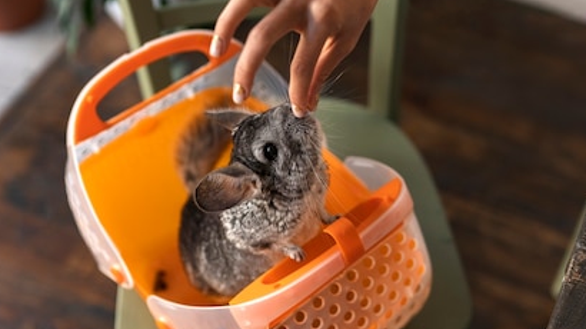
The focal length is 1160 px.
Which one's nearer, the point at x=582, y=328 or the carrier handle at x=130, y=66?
point at x=582, y=328
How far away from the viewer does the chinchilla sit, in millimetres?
976
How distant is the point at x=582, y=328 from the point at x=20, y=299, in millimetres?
982
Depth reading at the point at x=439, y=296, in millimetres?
1146
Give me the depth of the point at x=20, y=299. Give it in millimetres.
1575
